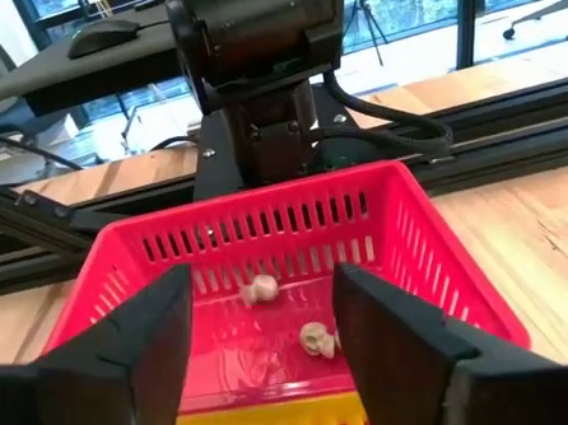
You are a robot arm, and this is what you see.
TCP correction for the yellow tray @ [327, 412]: right: 0.6 inches, down: 1.4 inches
